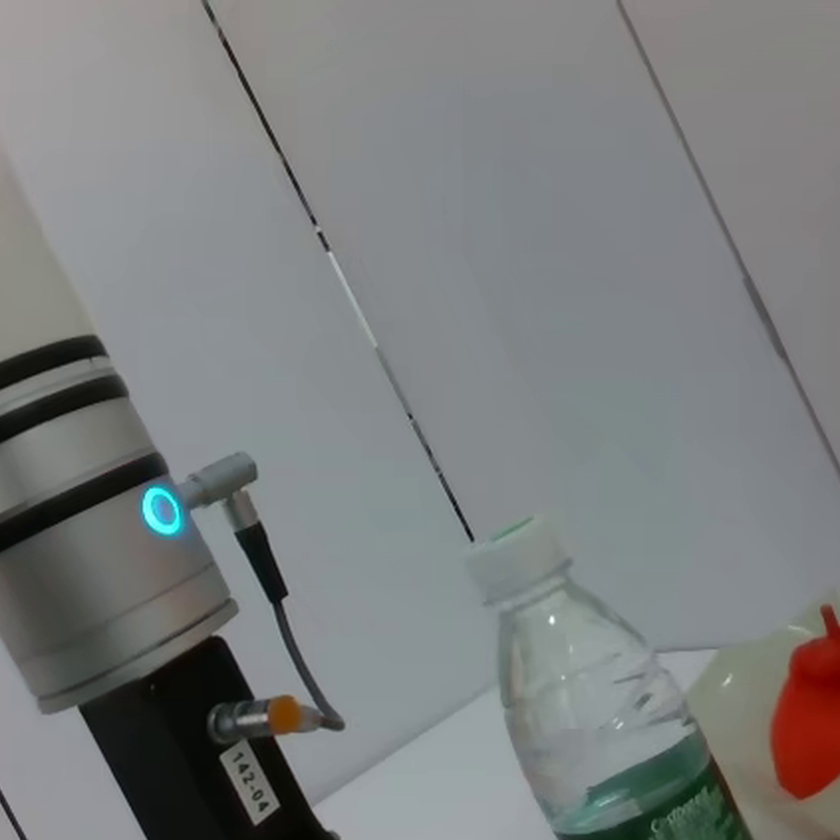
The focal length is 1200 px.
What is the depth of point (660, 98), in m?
0.634
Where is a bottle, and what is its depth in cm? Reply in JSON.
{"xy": [628, 785], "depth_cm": 38.0}
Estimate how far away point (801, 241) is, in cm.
59.8
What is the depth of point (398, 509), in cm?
97.0
